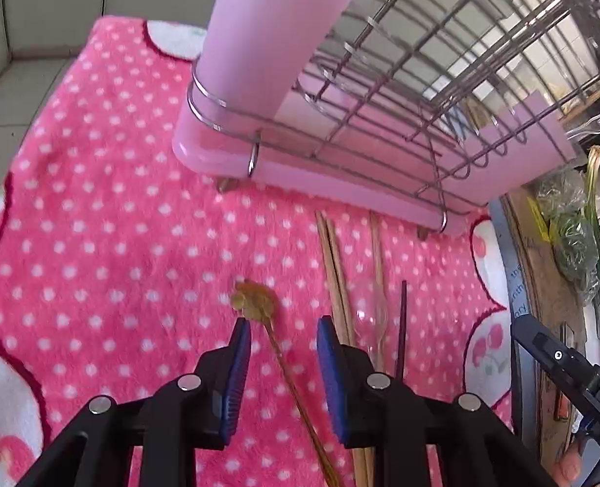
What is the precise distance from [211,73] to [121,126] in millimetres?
89

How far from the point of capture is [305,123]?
0.649 ft

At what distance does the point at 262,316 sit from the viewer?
0.18 m

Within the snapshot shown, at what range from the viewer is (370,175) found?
0.22 m

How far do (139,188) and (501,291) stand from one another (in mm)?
388

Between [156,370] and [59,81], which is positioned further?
[59,81]

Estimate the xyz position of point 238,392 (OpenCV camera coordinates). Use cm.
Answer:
(-2.0, 4.9, 8.9)

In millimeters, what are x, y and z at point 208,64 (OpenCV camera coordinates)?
(-47, -96, 134)

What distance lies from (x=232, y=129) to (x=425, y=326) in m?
0.22

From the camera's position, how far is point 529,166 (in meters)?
0.18

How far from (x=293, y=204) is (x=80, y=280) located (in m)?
0.15

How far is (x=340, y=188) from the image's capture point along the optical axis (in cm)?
20.6

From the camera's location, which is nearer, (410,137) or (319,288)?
(319,288)

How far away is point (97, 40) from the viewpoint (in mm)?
177

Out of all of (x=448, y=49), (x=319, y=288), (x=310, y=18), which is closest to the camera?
(x=310, y=18)

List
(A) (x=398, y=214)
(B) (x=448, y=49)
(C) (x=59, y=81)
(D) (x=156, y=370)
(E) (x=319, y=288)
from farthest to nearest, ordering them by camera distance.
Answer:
(B) (x=448, y=49)
(C) (x=59, y=81)
(A) (x=398, y=214)
(E) (x=319, y=288)
(D) (x=156, y=370)

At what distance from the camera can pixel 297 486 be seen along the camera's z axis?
0.15m

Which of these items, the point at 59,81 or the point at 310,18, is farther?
the point at 59,81

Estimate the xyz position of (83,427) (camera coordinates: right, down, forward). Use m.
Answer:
(-0.057, 0.049, 0.053)

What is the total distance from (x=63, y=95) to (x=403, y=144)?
289mm

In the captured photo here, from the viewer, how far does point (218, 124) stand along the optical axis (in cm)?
16.5

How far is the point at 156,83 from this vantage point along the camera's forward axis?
19.9cm

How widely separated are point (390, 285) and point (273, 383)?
0.410ft
